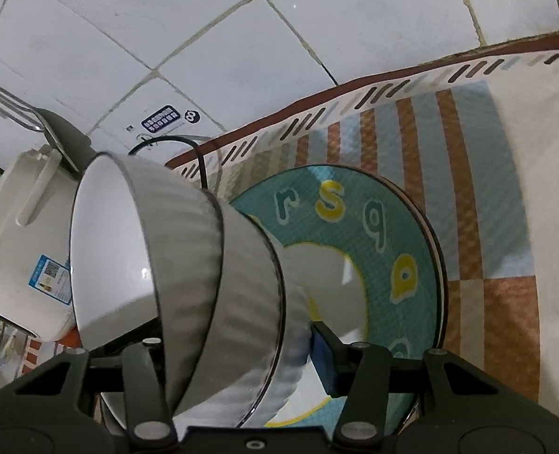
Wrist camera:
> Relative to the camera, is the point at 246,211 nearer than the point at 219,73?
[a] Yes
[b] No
[a]
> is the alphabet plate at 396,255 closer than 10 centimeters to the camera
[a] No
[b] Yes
[a]
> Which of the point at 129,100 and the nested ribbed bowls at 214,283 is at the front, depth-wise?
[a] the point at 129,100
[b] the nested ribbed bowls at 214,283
[b]
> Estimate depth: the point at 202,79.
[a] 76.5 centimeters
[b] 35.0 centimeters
[b]
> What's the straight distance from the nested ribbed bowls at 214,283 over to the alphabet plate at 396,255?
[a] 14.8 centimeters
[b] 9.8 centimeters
[b]
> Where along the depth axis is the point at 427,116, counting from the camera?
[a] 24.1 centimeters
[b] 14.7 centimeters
[a]
